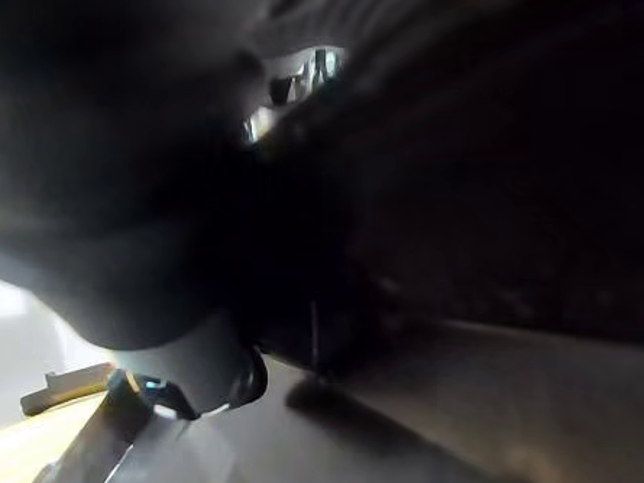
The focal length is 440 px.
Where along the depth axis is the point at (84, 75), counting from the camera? 5.0cm from the camera.
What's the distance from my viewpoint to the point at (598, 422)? About 6.8cm from the camera.
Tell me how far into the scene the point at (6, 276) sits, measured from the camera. Maybe 6.5cm.
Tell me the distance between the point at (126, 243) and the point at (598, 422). They're about 7.9cm apart.
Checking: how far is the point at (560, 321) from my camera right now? About 8.4cm.
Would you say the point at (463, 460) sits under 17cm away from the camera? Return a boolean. true
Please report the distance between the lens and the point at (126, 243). Roughly 6.4cm from the viewpoint.
